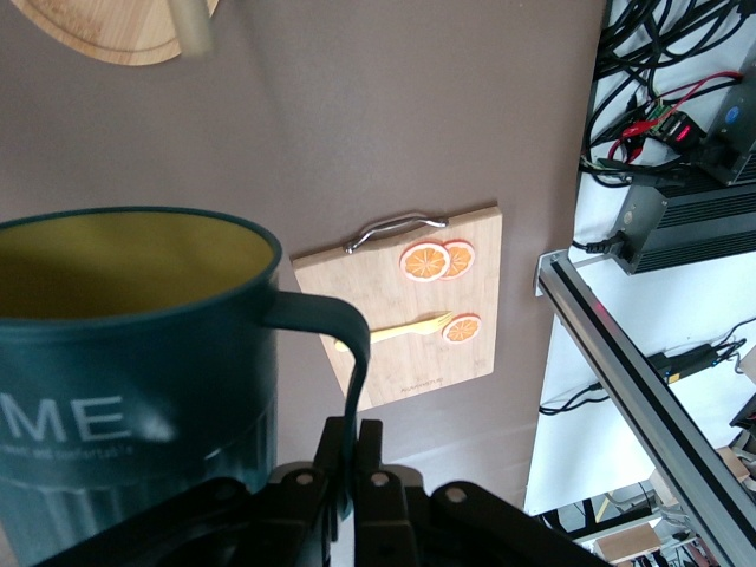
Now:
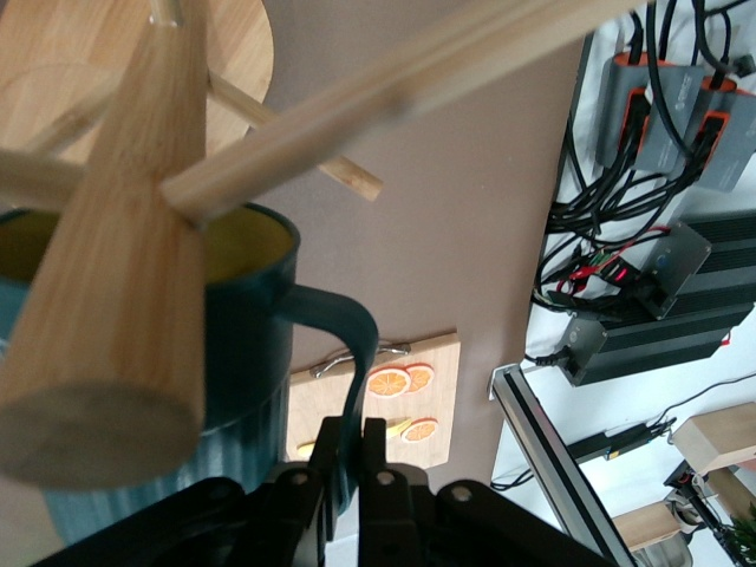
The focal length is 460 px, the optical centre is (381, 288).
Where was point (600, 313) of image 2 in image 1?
[659, 176]
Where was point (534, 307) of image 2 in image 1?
[583, 179]
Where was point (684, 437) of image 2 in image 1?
[754, 365]
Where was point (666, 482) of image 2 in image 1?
[733, 422]
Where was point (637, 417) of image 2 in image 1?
[700, 336]
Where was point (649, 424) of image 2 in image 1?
[714, 344]
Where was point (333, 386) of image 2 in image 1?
[368, 265]
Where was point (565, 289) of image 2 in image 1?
[618, 157]
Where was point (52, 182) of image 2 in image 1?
out of view
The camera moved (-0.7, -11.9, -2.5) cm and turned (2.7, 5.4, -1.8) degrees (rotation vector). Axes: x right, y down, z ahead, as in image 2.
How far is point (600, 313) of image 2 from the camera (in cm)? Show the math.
In image 1: (659, 176)
Lens distortion: small
Without the rotation = (659, 176) rotated by (-2.7, -5.4, 1.8) degrees = (603, 211)
Parallax in y = 211 - 313 = -102 px
Pixels from centre = 211 - 288 = -77 px
Depth = (focal length * move down - pixels from centre * move ahead) / parallax = (460 * (-11.9) - (-77) * (-2.5)) / (-102) = (-5474 - 192.5) / (-102) = -5666.5 / (-102) = 55.6 cm
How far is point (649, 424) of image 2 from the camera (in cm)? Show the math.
In image 1: (714, 344)
Lens distortion: small
Without the rotation = (714, 344) rotated by (-2.7, -5.4, 1.8) degrees = (652, 371)
Parallax in y = 371 - 424 = -53 px
Pixels from centre = 371 - 288 = 83 px
Depth = (focal length * move down - pixels from centre * move ahead) / parallax = (460 * (-11.9) - 83 * (-2.5)) / (-53) = (-5474 - (-207.5)) / (-53) = -5266.5 / (-53) = 99.4 cm
